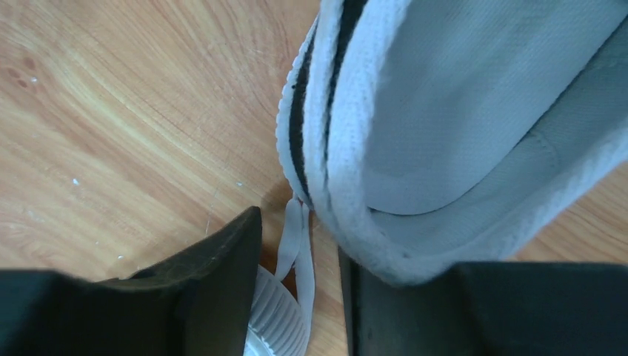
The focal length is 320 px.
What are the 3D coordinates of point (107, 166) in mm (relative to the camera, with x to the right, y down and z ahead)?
(-102, -5, 158)

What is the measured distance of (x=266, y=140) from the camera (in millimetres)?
142

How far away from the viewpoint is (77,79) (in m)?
0.143

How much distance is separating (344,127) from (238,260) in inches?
2.51

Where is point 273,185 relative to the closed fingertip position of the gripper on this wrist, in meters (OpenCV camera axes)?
(-0.012, -0.014, 0.001)

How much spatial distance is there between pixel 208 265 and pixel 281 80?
0.081m

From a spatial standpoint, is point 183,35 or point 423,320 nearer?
point 423,320

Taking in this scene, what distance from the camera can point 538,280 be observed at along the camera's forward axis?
0.033 m

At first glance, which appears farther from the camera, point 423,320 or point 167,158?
point 167,158

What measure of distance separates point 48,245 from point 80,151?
0.233ft

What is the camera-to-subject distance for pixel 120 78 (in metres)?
0.140

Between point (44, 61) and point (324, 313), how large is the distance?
0.184 metres

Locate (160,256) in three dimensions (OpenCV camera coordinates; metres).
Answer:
(-0.084, 0.045, 0.176)

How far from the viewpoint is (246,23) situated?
12.5cm

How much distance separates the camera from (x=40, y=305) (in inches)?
1.26

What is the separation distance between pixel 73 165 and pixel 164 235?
57mm

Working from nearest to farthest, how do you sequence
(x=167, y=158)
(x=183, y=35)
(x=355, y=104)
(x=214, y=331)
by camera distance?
(x=355, y=104), (x=214, y=331), (x=183, y=35), (x=167, y=158)

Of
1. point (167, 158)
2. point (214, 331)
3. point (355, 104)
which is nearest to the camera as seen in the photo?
point (355, 104)

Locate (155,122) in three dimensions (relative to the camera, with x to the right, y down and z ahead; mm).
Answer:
(-71, -25, 146)

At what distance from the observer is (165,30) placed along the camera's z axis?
0.426 feet

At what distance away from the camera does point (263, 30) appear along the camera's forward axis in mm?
125

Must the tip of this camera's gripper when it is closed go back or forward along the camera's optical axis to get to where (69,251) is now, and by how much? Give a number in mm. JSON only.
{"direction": "forward", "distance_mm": 35}

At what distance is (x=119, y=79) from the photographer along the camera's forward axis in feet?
0.461

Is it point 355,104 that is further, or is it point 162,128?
point 162,128

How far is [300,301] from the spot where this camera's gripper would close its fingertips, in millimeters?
50

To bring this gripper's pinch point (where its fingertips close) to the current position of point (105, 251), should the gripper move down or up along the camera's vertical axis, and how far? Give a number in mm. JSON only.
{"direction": "down", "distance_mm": 25}

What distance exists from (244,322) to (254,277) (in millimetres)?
18
